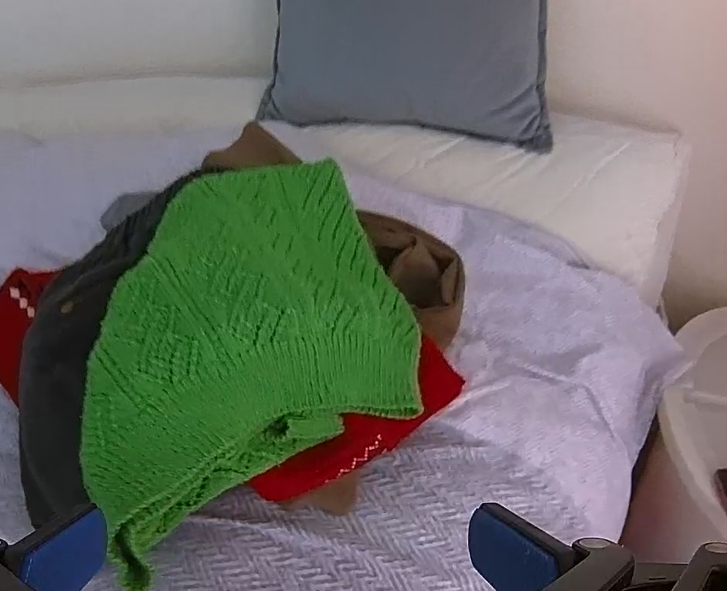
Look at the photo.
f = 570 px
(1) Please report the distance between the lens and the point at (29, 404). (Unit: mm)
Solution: 477 mm
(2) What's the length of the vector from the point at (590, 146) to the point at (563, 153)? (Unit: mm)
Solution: 39 mm
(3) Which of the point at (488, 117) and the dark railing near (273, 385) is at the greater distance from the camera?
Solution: The camera can't see the dark railing from here.
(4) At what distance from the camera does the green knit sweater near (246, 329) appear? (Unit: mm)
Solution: 380 mm
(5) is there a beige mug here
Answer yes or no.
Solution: no
